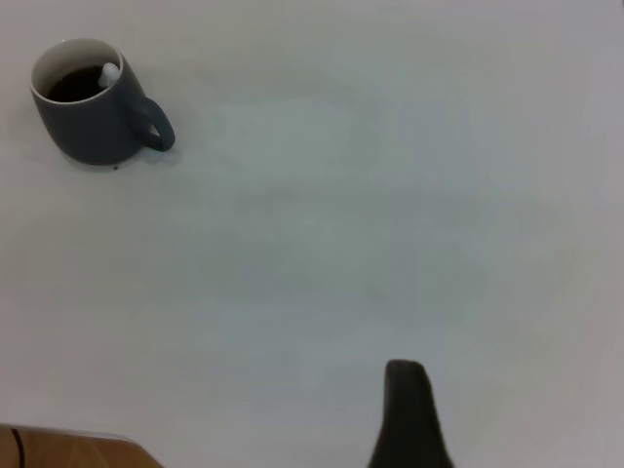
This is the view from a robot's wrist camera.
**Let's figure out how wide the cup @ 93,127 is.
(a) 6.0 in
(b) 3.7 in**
b

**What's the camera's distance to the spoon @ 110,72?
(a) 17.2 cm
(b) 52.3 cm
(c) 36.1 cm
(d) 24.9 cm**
b

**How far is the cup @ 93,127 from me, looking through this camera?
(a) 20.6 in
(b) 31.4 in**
a

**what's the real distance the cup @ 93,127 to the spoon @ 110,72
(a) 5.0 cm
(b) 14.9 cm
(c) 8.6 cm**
a

